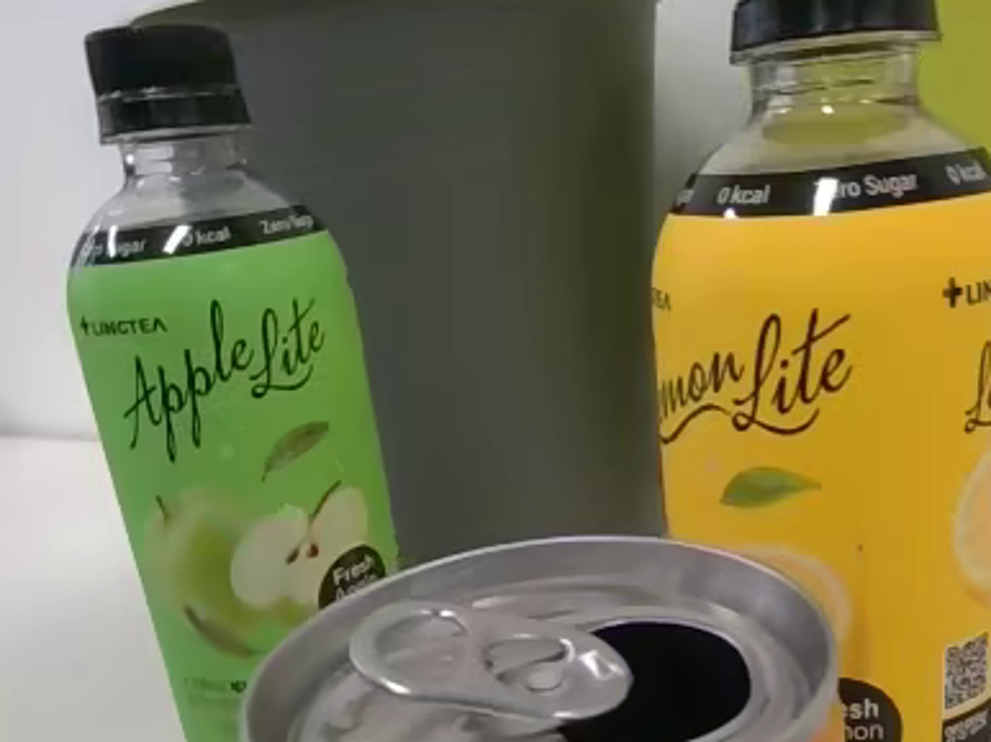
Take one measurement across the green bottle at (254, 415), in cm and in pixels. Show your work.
Physical size ≈ 6.0 cm
Edge pixels: (107, 454), (365, 387)
Apparent size = √((365 - 107)² + (454 - 387)²) = 267 px
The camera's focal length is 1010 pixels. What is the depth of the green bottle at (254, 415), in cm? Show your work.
Depth = focal length · physical size / apparent size = 1010 · 6.0 / 267 = 22.7 cm
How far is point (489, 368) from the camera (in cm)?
36.0
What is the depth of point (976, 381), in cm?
15.0
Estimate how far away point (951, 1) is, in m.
0.235
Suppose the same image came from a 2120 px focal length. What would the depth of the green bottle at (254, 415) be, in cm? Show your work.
Depth = focal length · physical size / apparent size = 2120 · 6.0 / 267 = 47.6 cm
